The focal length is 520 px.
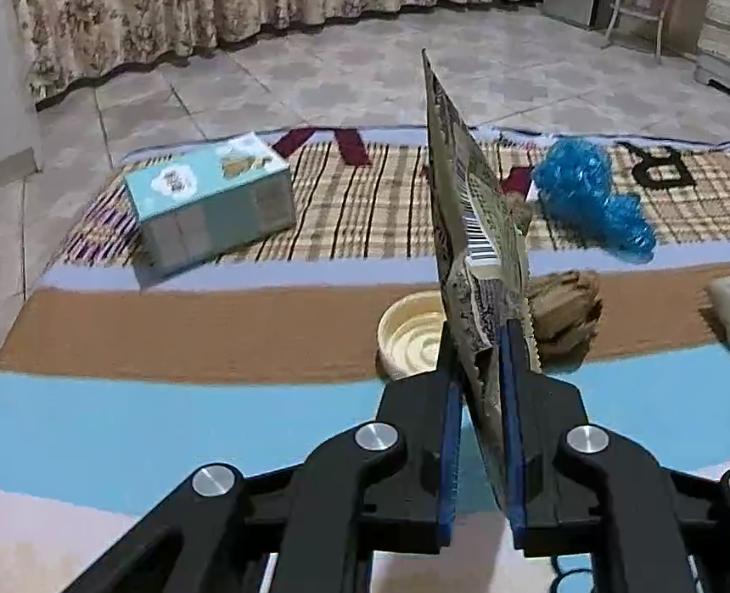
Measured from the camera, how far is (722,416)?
23.2 centimetres

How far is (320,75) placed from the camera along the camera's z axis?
1.852 metres

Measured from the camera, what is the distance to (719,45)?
65.98 inches

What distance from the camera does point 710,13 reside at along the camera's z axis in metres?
1.642

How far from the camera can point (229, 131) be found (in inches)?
60.23

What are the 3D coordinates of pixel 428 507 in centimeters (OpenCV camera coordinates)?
(0.7, 3.0, 6.9)

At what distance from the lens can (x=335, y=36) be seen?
2.186 meters

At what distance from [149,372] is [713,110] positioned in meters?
2.128

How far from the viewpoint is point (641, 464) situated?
6.4cm

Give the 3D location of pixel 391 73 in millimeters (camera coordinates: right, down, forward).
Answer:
(80, -829, 1843)

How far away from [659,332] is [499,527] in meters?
0.160

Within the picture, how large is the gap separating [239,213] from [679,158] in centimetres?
39.5

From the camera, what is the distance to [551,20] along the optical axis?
2.469m

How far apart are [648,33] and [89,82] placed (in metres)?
2.712

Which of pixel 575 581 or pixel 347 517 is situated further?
pixel 575 581

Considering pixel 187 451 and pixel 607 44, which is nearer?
pixel 187 451

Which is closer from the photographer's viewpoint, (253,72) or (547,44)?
(253,72)
